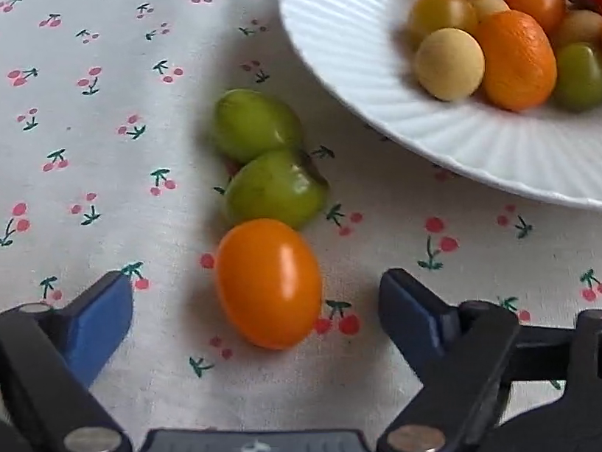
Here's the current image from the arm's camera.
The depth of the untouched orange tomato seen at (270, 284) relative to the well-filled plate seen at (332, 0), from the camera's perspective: closer.
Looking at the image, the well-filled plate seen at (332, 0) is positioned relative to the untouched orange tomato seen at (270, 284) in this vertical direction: up.
